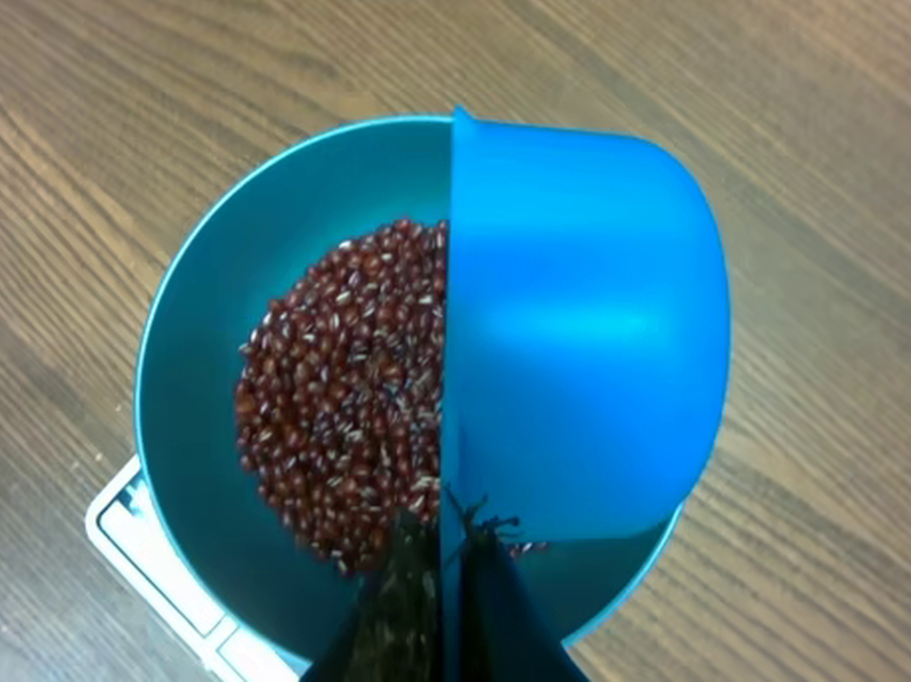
| the bowl distance to camera | 0.225m |
| the small blue scoop located at (589, 276) estimated length | 0.070m |
| the small blue scoop located at (589, 276) ↔ the bowl located at (361, 176) distance | 0.143m |
